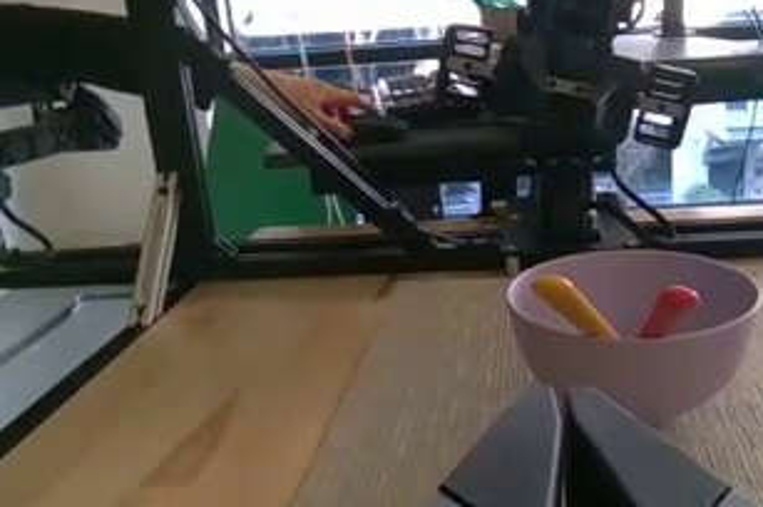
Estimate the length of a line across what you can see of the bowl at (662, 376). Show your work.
True span ~ 14.6 cm
Edges: (510, 285), (741, 362)
Apparent span = sqrt((741 - 510)**2 + (362 - 285)**2) = 243 px
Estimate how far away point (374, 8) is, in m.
3.106
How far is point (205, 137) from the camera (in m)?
0.731
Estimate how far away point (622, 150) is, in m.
0.622
